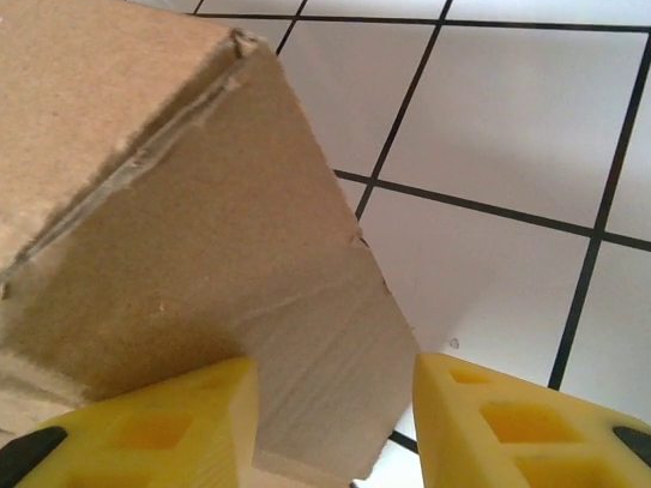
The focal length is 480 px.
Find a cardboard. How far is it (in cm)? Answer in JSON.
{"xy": [148, 221], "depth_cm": 6.3}
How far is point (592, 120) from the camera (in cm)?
20.1
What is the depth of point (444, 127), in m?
0.230
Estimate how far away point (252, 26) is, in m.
0.325
